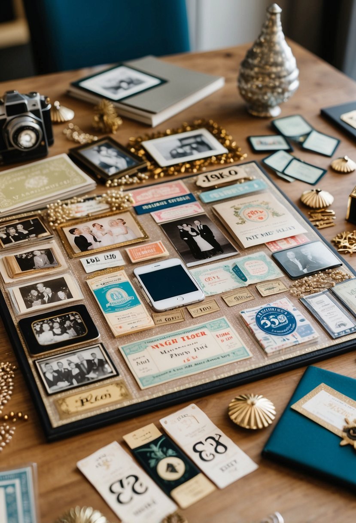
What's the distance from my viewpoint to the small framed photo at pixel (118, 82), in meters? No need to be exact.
1.73 meters
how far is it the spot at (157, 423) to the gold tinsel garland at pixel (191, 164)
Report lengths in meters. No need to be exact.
0.55 meters
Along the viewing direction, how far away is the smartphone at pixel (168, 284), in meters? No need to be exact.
1.30 meters
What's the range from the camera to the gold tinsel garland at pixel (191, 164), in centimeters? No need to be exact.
155 centimeters
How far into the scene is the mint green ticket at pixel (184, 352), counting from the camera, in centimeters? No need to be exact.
121 centimeters
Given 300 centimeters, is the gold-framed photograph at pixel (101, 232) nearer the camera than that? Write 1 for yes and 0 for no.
1
